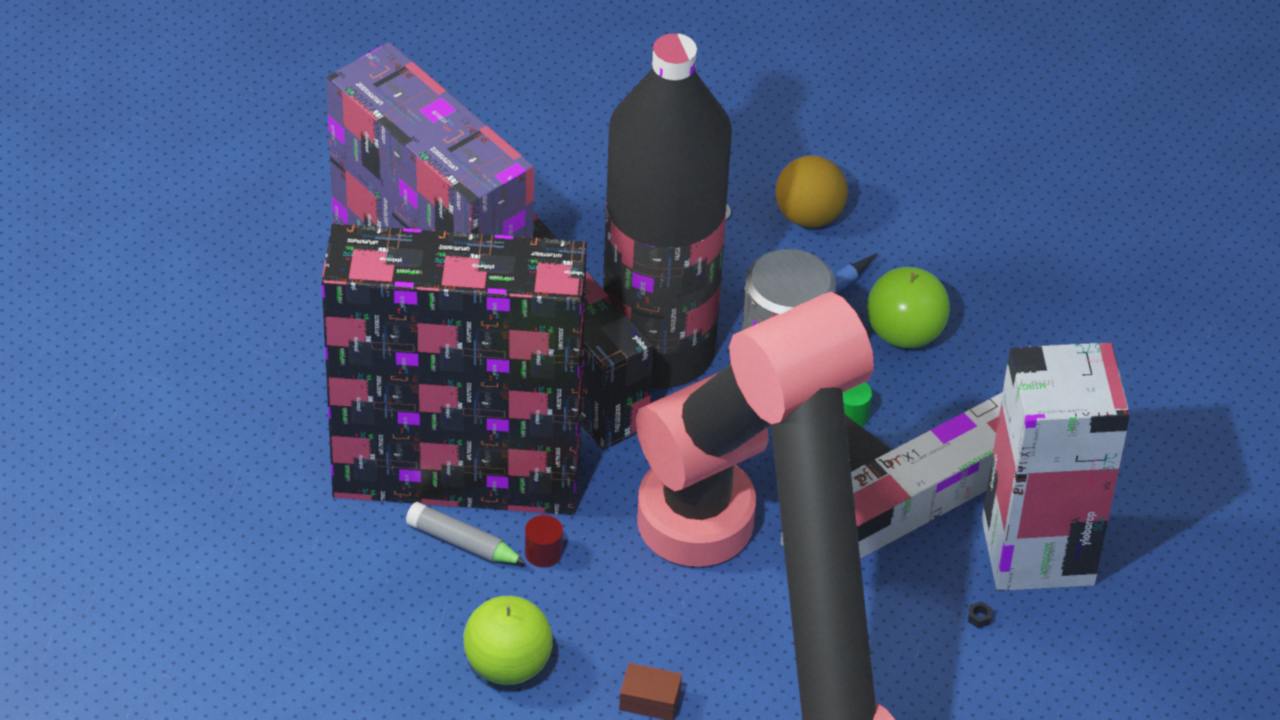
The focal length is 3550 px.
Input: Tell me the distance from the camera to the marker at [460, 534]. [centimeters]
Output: around 256 centimetres
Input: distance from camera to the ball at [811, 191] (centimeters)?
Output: around 275 centimetres
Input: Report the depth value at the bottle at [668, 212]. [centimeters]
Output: around 253 centimetres
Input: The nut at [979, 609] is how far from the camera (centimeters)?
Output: around 254 centimetres
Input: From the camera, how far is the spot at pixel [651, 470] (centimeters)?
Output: around 258 centimetres
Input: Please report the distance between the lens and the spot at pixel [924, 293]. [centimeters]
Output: around 268 centimetres
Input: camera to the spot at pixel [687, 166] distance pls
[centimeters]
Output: around 250 centimetres
